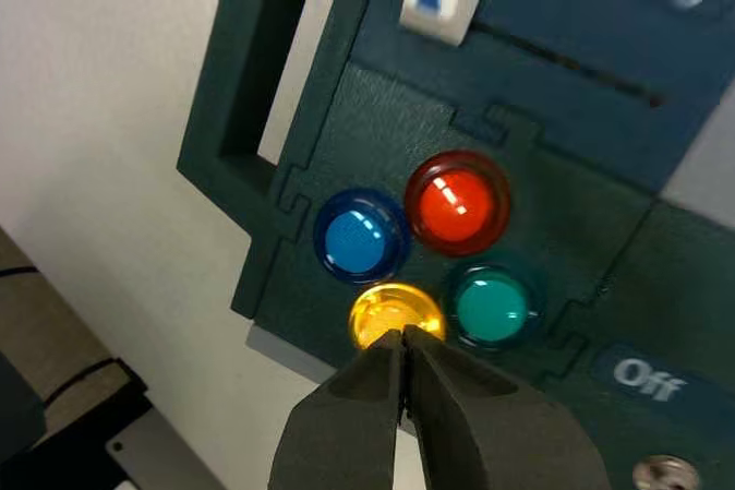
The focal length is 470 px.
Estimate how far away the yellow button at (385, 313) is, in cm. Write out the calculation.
True size ~ 3.2 cm
Edges: (348, 318), (439, 308)
Apparent size = sqrt((439 - 348)**2 + (318 - 308)**2) = 92 px
Depth = focal length * true size / apparent size = 470 * 3.2 / 92 = 16.3 cm
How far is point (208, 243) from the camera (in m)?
0.274
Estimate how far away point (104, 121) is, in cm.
27.2
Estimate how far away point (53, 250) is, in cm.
30.8
